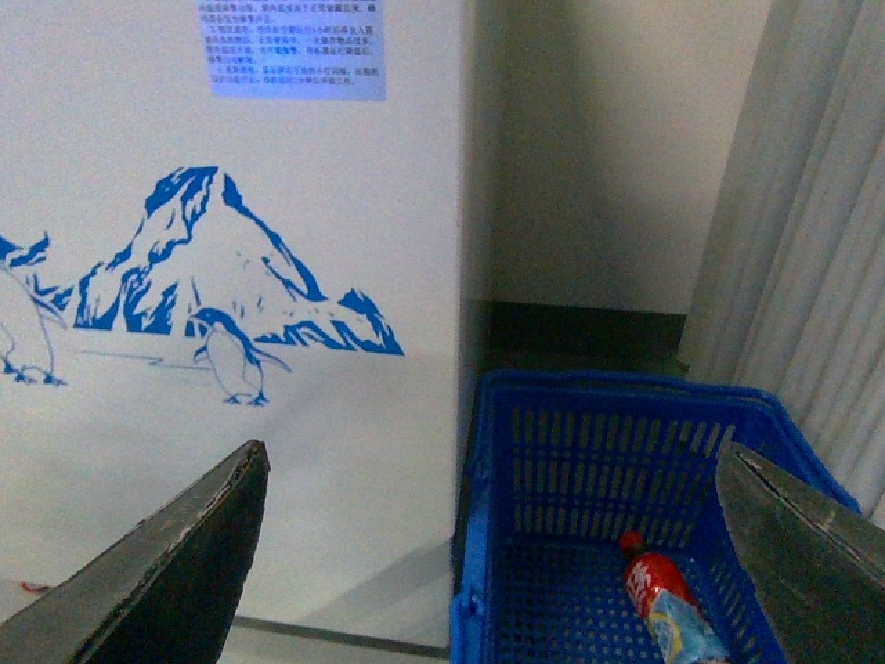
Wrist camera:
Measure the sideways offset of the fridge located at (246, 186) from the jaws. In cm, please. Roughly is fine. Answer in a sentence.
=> The lateral move that lines the hand up with the fridge located at (246, 186) is 12 cm to the left.
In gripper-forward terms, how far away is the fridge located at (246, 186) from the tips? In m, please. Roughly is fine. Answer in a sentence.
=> Depth-wise, along the approach, the fridge located at (246, 186) lies in front of the fingers by 0.23 m.
